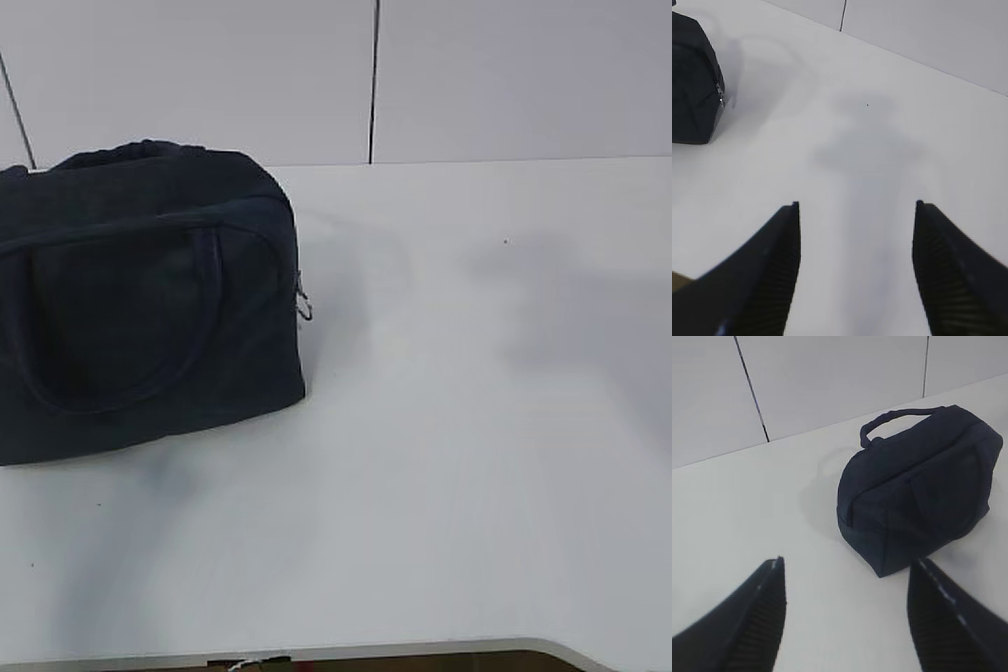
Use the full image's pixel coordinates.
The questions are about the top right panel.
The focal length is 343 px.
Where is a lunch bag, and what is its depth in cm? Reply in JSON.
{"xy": [673, 78], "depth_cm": 47.0}
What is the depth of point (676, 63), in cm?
46.6
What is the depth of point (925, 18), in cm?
71.4
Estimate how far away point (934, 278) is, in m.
0.10
